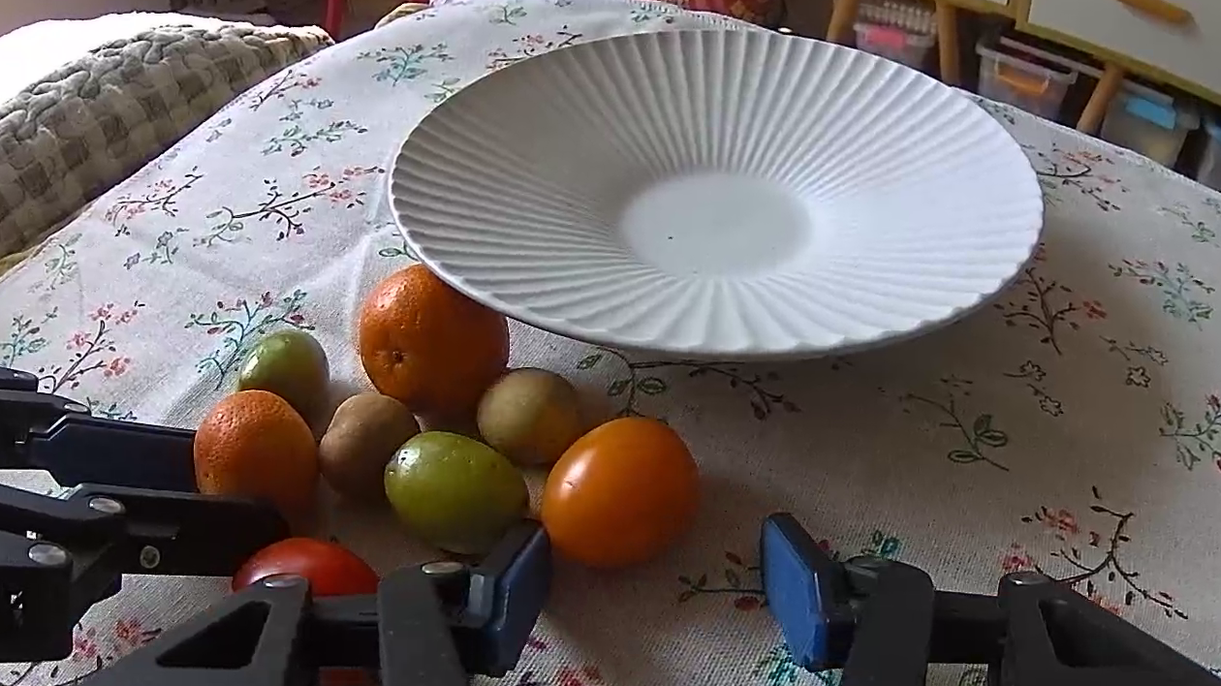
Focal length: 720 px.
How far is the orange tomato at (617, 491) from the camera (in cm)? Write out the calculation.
True size ~ 2.9 cm
Endpoints: (588, 433), (651, 559)
Size in the image = sqrt((651 - 588)**2 + (559 - 433)**2) = 141 px
Distance from the camera = focal length * true size / size in the image = 720 * 2.9 / 141 = 14.8 cm
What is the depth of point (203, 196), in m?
0.284
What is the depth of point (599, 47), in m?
0.289
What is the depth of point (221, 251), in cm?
24.7
